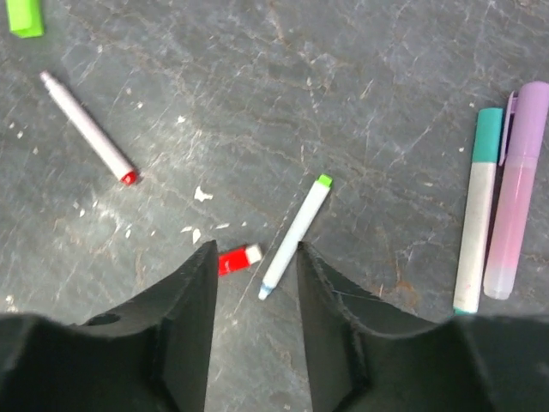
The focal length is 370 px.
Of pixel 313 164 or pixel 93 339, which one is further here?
pixel 313 164

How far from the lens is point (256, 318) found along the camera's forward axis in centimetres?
22.8

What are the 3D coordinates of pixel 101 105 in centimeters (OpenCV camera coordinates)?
(-10.4, -6.1, 21.9)

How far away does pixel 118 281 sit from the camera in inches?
8.94

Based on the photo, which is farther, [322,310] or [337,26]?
[337,26]

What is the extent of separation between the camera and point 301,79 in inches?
8.53

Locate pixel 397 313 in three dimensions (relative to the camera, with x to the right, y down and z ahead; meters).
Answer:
(0.026, 0.023, 0.080)

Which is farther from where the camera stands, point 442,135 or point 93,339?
point 442,135

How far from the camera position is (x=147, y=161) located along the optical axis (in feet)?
0.725

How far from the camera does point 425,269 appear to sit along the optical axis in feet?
0.738

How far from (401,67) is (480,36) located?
0.047 meters

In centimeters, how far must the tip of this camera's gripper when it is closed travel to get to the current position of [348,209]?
9.0

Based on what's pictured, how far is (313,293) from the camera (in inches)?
3.87

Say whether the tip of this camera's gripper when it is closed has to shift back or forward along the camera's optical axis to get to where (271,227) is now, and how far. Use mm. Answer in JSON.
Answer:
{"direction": "forward", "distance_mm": 74}

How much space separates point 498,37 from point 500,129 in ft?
0.177

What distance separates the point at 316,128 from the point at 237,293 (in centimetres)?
11.1

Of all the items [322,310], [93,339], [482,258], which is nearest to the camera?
[93,339]

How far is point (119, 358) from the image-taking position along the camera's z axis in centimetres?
4.7

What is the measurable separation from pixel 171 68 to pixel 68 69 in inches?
2.49

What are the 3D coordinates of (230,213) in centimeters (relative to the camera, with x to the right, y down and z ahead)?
(-2.7, 0.4, 22.3)

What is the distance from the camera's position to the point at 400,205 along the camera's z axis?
0.728 feet

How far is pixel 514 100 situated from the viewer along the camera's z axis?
206 millimetres

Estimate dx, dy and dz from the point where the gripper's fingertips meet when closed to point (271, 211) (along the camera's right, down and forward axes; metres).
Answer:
(0.005, -0.014, 0.074)

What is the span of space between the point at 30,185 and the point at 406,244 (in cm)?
23.2

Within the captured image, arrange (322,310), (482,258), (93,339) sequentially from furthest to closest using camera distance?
(482,258) → (322,310) → (93,339)

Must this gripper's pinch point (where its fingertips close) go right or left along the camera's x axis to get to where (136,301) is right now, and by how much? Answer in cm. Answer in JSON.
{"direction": "left", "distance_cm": 2.5}
